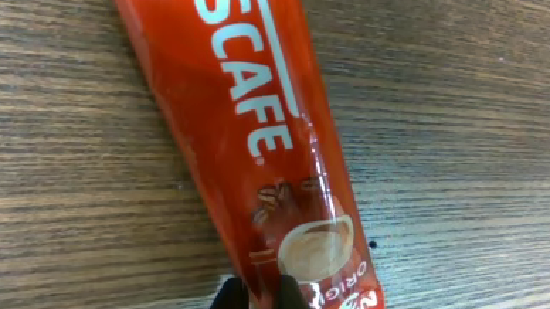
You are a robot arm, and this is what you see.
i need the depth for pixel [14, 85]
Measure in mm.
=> 68
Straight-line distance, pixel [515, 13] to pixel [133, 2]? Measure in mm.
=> 91
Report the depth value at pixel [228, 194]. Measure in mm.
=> 84
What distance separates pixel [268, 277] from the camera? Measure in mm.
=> 94
